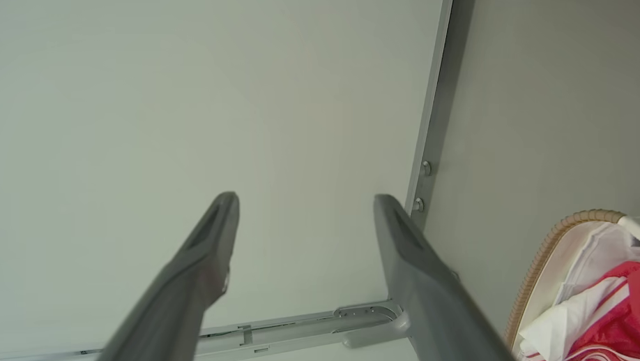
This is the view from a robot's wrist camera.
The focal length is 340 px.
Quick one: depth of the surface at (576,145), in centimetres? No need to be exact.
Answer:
roughly 50 cm
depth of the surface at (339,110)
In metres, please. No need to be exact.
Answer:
roughly 0.69 m
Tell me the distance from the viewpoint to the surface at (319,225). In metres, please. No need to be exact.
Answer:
roughly 0.82 m
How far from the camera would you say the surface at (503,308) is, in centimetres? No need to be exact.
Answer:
roughly 67 cm
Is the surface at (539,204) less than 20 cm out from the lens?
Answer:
no
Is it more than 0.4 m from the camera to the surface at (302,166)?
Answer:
yes
